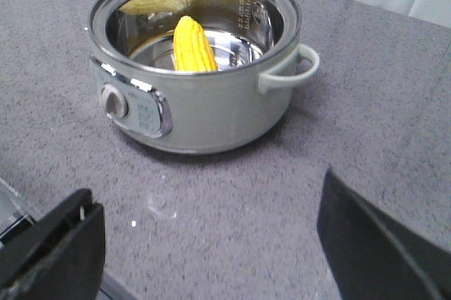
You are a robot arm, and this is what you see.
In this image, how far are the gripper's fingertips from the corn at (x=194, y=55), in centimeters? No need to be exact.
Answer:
I'd put it at 34 cm.
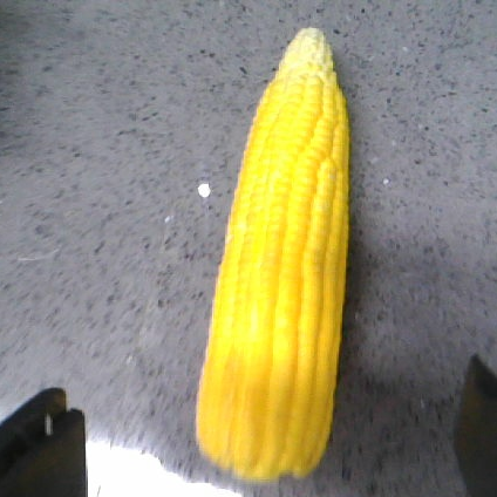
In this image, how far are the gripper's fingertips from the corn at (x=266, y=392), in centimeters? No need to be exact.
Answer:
I'd put it at 9 cm.
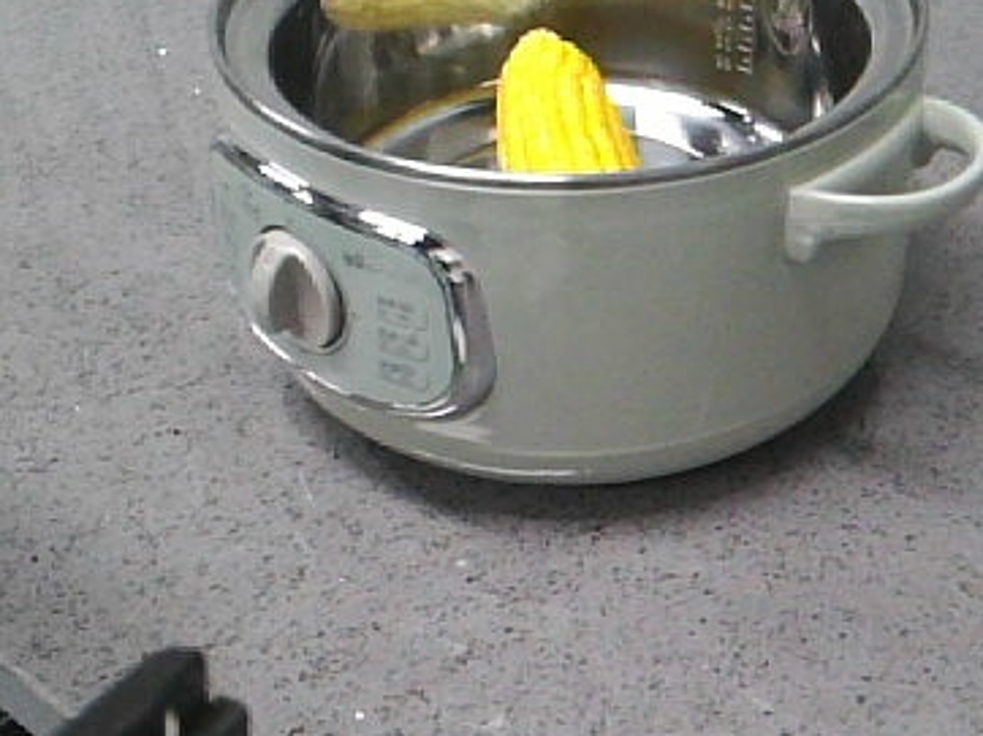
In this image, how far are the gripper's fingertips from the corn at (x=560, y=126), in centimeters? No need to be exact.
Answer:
I'd put it at 37 cm.
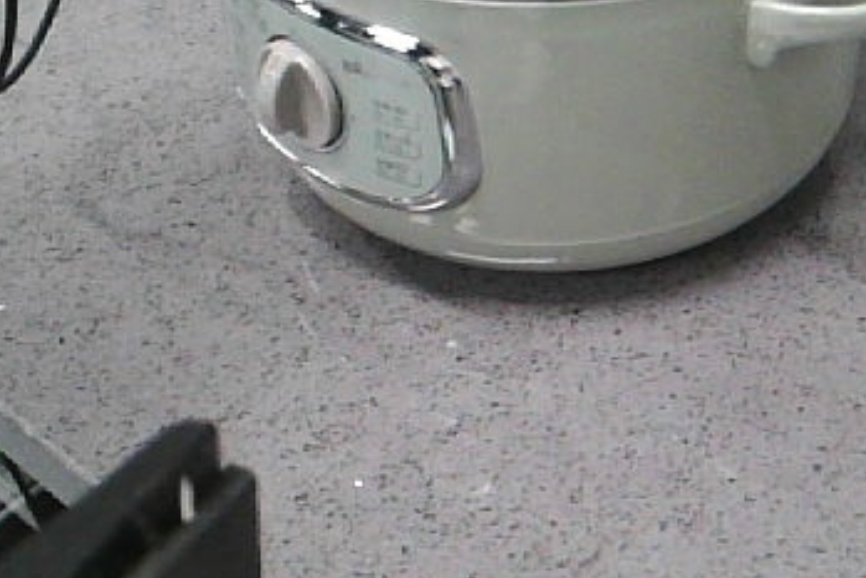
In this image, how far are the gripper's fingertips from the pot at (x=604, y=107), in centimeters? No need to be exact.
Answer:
I'd put it at 28 cm.
